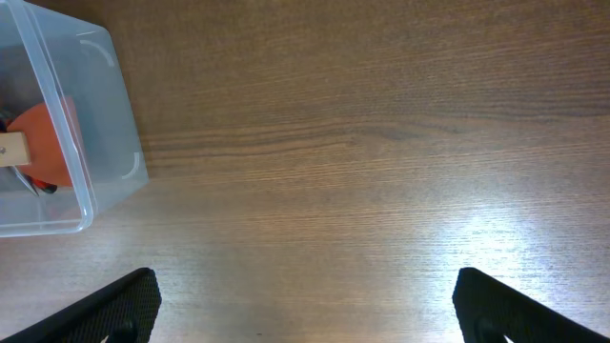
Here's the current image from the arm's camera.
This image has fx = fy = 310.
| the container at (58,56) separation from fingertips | 26.6 cm |
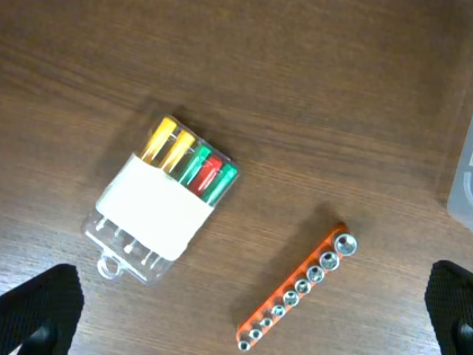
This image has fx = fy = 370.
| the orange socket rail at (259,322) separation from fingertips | 20.2 cm |
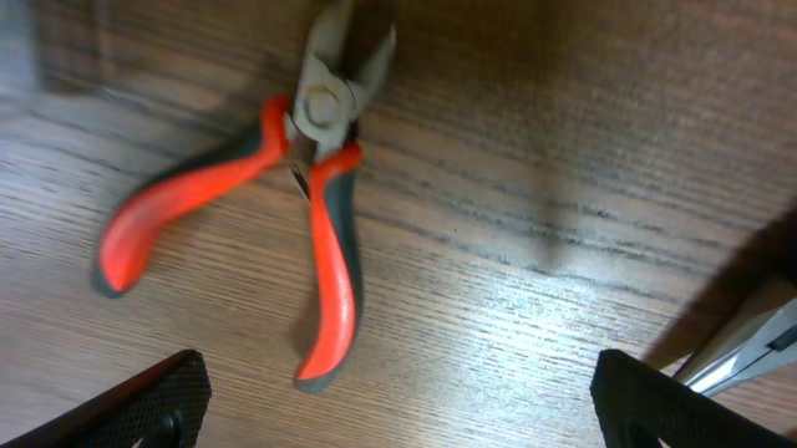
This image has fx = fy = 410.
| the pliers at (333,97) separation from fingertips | 6.4 cm |
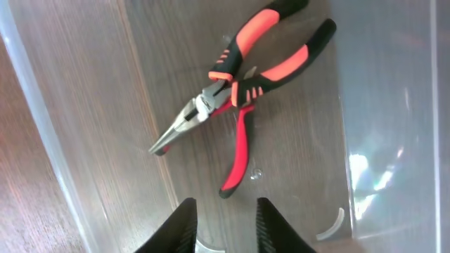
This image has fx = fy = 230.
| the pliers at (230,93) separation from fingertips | 9.1 cm |
